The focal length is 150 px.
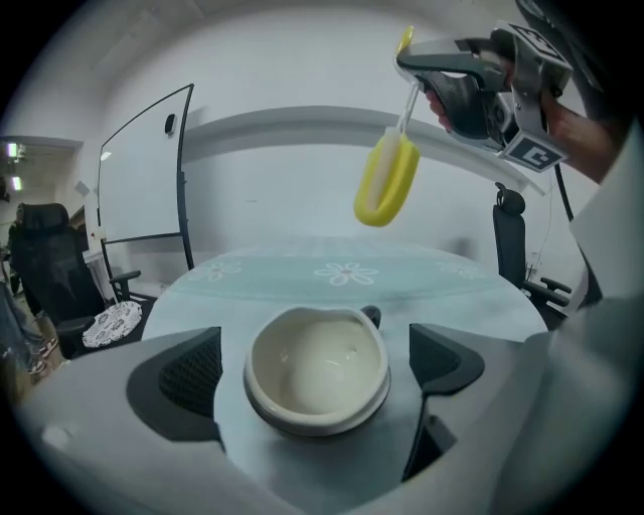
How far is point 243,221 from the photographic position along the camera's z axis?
0.976 metres

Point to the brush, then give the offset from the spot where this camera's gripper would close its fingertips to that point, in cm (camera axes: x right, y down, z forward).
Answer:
(386, 181), offset (4.7, -11.5, 0.8)

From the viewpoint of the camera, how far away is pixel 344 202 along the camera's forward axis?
3.186ft

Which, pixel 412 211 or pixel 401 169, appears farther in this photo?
pixel 412 211

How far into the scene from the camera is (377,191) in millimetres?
121

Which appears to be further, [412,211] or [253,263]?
[412,211]

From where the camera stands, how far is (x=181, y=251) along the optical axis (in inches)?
39.43

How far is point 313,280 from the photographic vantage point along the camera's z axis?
378mm

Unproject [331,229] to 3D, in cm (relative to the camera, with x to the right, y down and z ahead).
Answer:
(6.1, -16.0, 101.2)

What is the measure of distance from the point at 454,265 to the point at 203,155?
5.282 ft

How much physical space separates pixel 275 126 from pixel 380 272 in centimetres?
110.3

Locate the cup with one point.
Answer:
[317,354]

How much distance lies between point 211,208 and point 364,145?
3.799 feet

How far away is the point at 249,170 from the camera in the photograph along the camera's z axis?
89.2cm

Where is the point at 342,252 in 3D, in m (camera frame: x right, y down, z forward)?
(0.081, -0.003, 0.604)

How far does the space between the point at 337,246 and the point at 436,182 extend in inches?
37.90

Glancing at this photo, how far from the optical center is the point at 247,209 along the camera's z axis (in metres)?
0.958

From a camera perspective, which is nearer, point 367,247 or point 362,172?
point 367,247

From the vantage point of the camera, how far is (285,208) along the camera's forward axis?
0.967 metres
